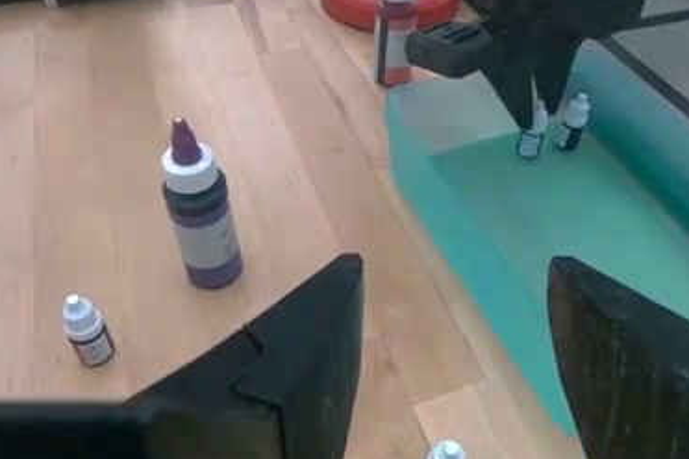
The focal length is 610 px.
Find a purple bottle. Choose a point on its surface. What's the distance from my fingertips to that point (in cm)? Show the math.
Where the fingertips would meet: at (459, 293), depth ≈ 10.9 cm
Purple bottle: at (195, 180), depth ≈ 31.7 cm
Ahead = object depth - fingertip depth = 31.7 - 10.9 = 20.8 cm
Right of the fingertips ≈ -11.8 cm
Down from the fingertips ≈ -2.4 cm
Total distance = √(ahead² + right² + down²) = √(20.8² + (-11.8)² + (-2.4)²) = 24.0 cm
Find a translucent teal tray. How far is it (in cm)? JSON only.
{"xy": [645, 202], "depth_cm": 45.2}
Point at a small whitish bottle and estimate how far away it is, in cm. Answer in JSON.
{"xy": [89, 337], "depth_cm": 31.7}
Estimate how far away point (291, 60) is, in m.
0.563
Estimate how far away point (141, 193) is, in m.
0.430
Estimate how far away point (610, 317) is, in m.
0.081
